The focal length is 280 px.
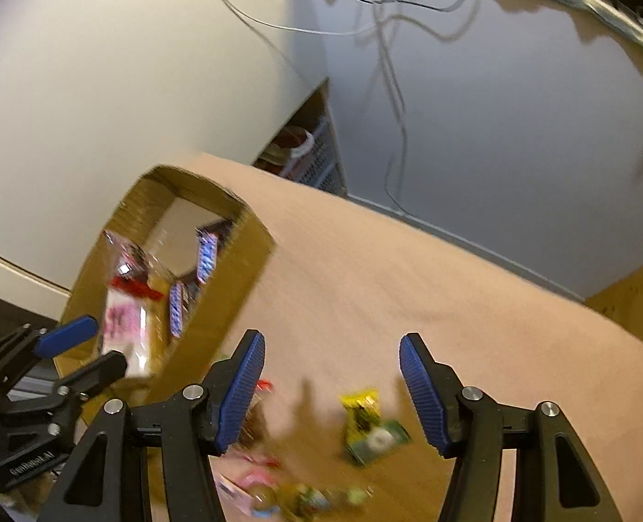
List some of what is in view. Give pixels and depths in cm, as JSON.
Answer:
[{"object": "yellow packet", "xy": [359, 410], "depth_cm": 17.7}]

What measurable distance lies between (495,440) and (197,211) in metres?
0.31

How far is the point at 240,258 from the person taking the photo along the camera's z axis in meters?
0.21

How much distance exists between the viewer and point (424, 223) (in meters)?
0.86

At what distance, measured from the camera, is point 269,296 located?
0.772ft

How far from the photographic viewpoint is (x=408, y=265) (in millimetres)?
219

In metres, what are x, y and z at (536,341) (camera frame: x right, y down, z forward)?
(0.171, 0.064, 0.172)

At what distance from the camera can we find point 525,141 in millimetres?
403

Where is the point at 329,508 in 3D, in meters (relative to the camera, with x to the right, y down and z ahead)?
(0.004, 0.189, 0.155)

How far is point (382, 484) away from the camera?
0.16 meters

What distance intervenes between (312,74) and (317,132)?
17.2 cm

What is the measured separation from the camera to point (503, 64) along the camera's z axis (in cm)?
30.4

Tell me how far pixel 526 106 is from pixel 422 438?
1.697 feet

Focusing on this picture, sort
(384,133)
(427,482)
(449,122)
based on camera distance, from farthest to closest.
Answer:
(384,133)
(449,122)
(427,482)

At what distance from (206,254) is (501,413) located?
23.5 cm

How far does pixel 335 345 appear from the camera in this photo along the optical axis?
0.686 ft

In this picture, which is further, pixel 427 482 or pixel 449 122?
pixel 449 122

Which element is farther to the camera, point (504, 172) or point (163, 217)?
point (504, 172)
